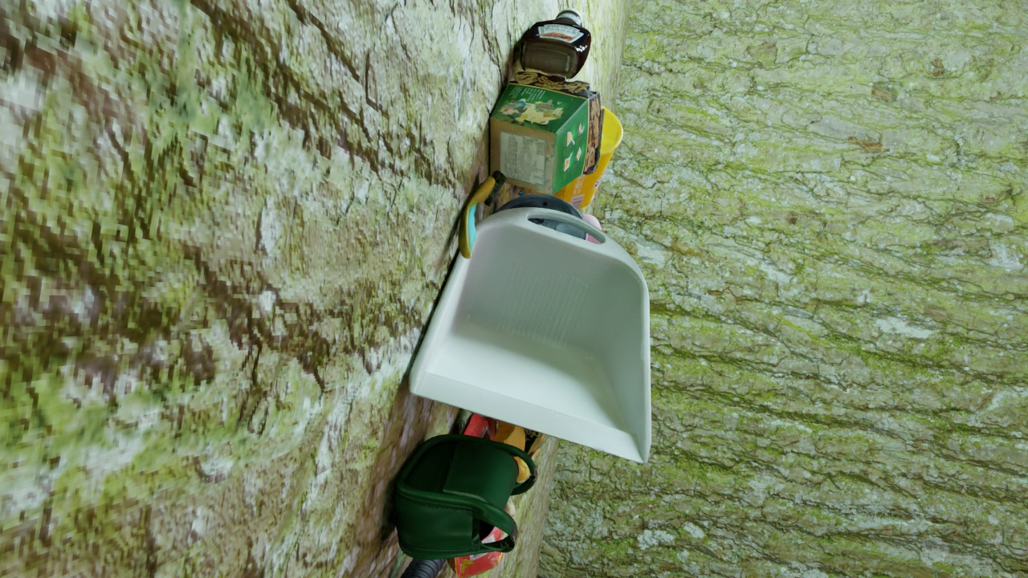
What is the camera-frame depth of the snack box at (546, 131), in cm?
83.5
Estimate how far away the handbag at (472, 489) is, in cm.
68.4
